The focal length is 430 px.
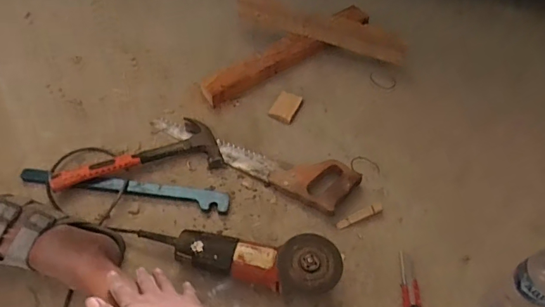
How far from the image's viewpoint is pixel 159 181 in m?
0.838

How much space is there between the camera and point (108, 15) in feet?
3.765

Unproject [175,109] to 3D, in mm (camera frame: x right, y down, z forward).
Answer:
(-212, -96, 940)

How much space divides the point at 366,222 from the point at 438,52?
56.9 centimetres

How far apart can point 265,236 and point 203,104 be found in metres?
0.329

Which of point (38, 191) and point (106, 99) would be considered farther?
point (106, 99)

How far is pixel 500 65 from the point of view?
3.639 ft

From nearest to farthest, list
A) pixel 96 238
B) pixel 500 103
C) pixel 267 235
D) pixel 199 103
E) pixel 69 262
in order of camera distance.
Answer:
pixel 69 262, pixel 96 238, pixel 267 235, pixel 199 103, pixel 500 103

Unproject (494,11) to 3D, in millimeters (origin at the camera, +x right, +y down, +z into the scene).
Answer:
(585, -374, 1134)

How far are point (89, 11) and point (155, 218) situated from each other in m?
0.669

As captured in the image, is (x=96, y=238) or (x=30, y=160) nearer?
(x=96, y=238)

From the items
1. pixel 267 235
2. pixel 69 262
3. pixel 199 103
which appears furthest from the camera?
pixel 199 103

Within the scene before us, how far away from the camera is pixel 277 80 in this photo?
98.8cm

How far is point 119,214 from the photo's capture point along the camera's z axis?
2.596ft

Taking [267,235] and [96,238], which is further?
[267,235]

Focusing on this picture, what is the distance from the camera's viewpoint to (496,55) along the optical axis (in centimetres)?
111.8

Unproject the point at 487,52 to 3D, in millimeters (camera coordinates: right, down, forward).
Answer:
(560, -262, 1122)

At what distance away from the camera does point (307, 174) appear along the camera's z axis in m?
0.813

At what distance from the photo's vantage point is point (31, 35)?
107.5 centimetres

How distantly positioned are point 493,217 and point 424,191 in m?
0.132

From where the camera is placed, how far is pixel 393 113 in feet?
3.135

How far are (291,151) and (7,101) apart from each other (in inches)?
24.25

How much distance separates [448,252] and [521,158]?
0.284 m
